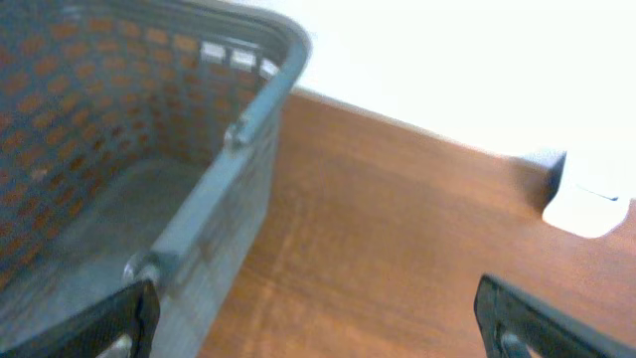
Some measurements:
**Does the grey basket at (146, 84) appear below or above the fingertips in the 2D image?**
above

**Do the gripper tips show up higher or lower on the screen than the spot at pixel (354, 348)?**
higher

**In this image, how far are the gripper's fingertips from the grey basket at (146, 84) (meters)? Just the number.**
0.426

